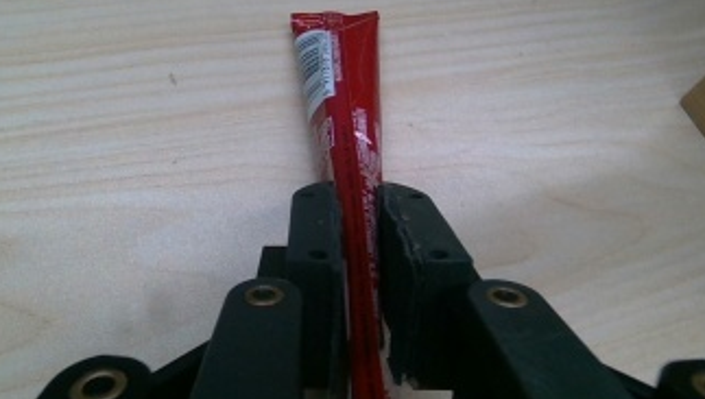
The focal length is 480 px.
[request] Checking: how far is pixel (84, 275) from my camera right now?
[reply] around 10.5cm
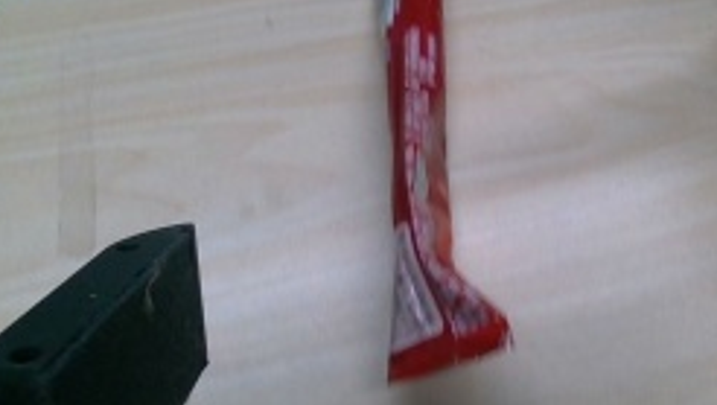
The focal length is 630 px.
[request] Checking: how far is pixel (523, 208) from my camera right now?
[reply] around 16.5cm
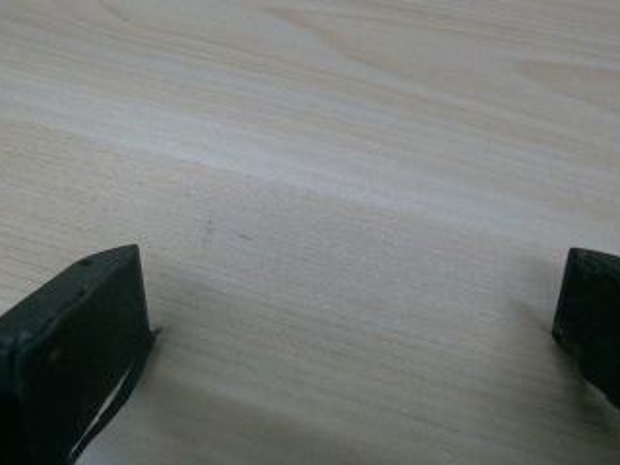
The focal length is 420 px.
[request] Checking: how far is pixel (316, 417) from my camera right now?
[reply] around 9.9cm
